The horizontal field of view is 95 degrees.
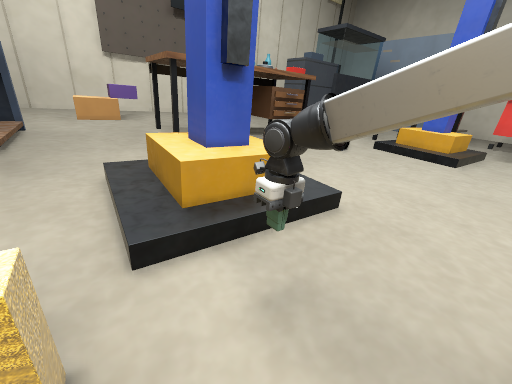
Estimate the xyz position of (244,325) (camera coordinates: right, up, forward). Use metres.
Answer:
(-0.027, -0.313, 0.551)

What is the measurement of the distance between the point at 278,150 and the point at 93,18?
506.2 cm

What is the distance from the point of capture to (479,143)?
4297mm

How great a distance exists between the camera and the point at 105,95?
4.22 m

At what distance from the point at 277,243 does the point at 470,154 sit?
2838 mm

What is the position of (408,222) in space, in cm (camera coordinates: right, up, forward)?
(72.2, -14.4, 111.3)

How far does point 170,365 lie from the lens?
1.506 feet

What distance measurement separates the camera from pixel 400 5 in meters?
5.83

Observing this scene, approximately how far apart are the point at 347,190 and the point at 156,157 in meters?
1.09

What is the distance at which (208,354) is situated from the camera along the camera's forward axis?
0.48 meters

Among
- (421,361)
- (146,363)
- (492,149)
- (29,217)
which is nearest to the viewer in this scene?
(146,363)

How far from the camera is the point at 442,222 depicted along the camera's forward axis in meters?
1.14

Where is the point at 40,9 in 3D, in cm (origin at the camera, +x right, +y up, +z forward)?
(-314.2, 266.1, 342.9)

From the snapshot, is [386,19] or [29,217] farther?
[386,19]

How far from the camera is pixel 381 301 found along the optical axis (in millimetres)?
652

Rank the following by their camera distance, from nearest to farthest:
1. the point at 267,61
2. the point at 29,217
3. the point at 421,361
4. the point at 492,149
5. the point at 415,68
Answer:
the point at 415,68
the point at 421,361
the point at 29,217
the point at 267,61
the point at 492,149

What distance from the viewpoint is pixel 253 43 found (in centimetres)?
96.2

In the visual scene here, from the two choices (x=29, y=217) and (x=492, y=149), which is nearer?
(x=29, y=217)

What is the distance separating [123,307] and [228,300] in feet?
0.83

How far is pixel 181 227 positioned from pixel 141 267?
158 millimetres

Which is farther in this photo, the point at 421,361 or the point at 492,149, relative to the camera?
the point at 492,149

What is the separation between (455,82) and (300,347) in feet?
1.77

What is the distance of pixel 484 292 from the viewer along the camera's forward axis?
0.72 meters
